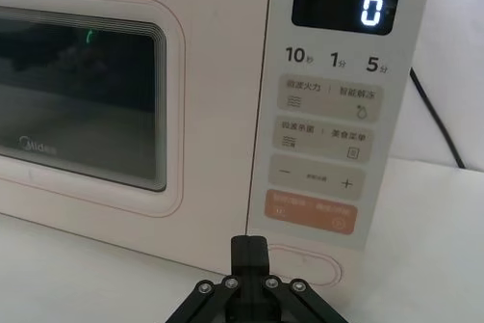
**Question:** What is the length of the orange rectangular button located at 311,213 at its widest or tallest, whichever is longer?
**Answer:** 5.9 cm

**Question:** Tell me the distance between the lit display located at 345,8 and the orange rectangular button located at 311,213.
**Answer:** 13.1 cm

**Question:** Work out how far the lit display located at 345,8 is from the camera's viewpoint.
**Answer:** 19.9 cm

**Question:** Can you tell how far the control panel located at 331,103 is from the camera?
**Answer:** 21.9 cm

